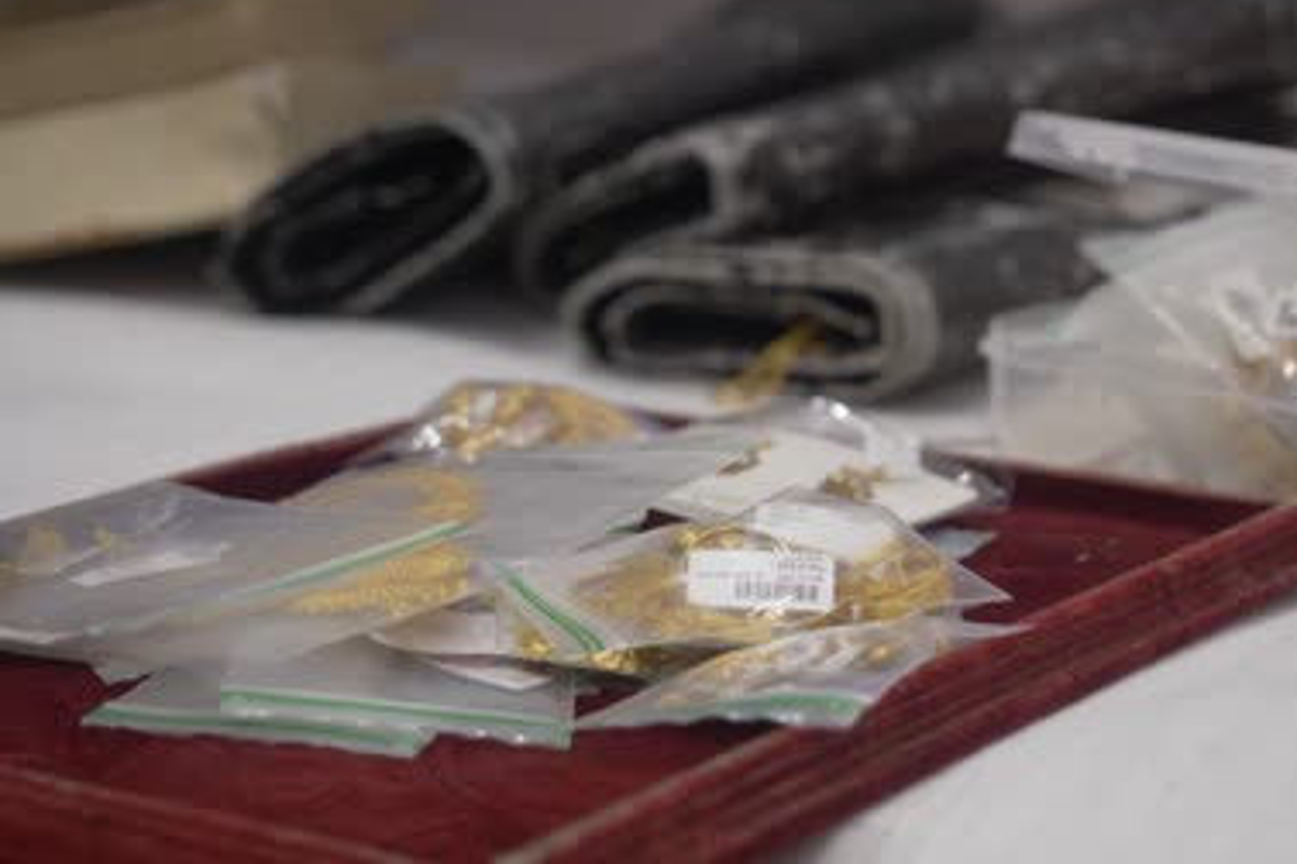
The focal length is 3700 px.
The estimated depth of the small plastic pouch at (445, 566) from the camera is 59.7 centimetres.
Ranking the rolled dark fabric at (899, 266) and the white price tag at (153, 566) by depth, the farther comes out as the rolled dark fabric.
Of the sticker tag on bag at (762, 580) and pixel (1057, 507), the one in front from the camera's view is the sticker tag on bag at (762, 580).
